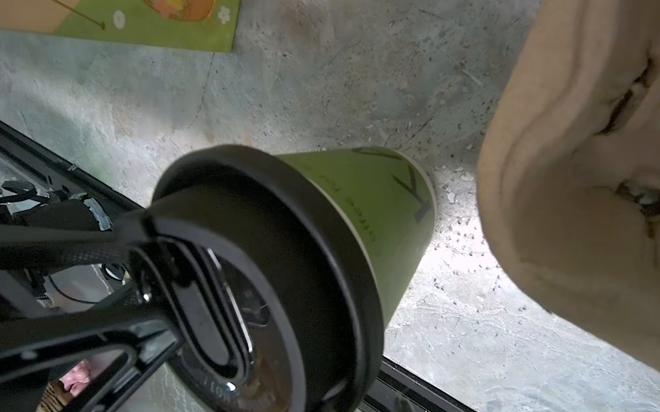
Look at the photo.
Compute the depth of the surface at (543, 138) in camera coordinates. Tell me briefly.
That's 7.7 centimetres.

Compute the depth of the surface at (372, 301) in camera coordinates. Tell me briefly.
That's 8.0 centimetres.

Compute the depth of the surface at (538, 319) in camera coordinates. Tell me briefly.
That's 15.4 centimetres.

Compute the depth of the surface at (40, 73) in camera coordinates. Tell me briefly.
That's 37.8 centimetres.

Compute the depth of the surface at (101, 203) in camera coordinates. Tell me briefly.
That's 36.7 centimetres.

